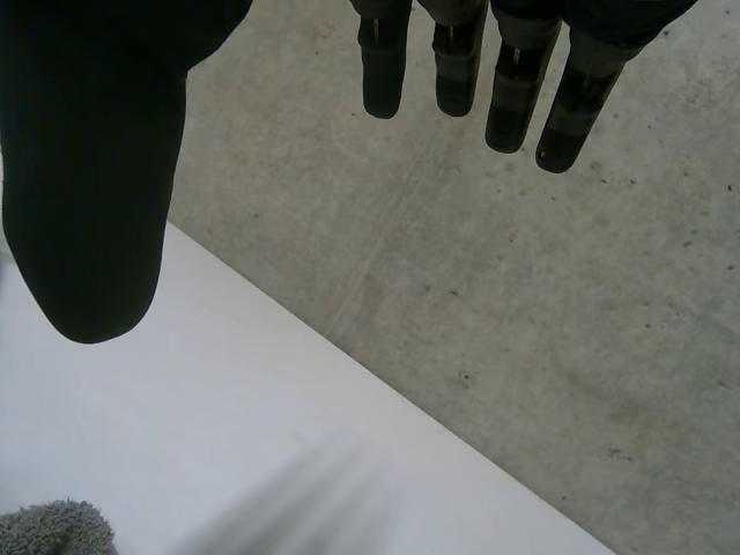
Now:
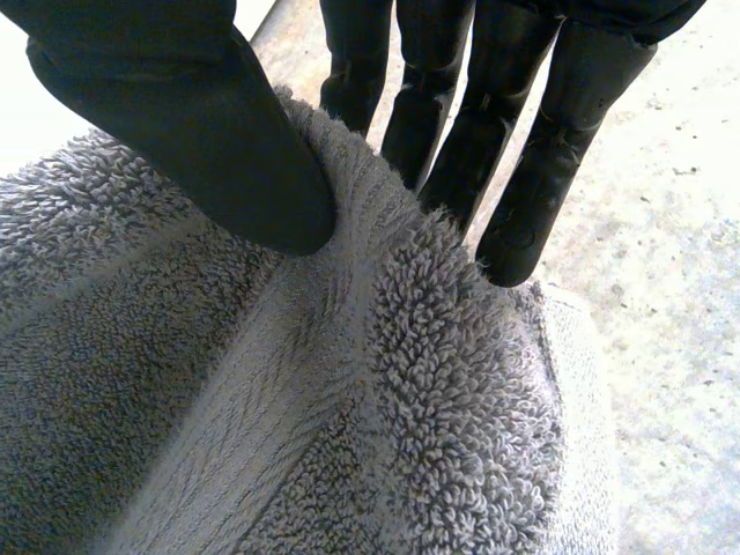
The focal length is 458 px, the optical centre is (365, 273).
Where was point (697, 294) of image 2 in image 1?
[674, 159]
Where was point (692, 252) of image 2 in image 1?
[667, 118]
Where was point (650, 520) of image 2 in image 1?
[639, 379]
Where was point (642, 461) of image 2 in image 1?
[629, 327]
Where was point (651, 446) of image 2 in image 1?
[636, 311]
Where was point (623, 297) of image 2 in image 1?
[603, 173]
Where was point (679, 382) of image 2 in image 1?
[659, 247]
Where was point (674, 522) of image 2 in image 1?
[660, 375]
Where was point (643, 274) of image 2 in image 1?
[620, 147]
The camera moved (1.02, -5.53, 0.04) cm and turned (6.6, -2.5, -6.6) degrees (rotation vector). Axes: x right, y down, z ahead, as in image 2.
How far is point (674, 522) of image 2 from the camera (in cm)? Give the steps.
Same point in image 1: (660, 375)
Lens distortion: small
Without the rotation = (660, 375) rotated by (-6.6, 2.5, 6.6) degrees = (683, 473)
Parallax in y = 473 - 522 = -49 px
Pixels from centre = 473 - 273 = 200 px
Depth = (focal length · move down - pixels from centre · move ahead) / parallax = (458 · (-5.53) - 200 · 0.04) / (-49) = (-2532.74 - 8) / (-49) = -2540.74 / (-49) = 51.9 cm
